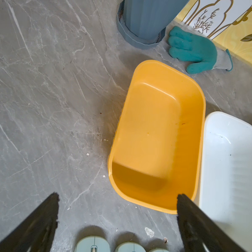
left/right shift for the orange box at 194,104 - right: 172 millimeters
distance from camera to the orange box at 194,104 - 306 millimeters
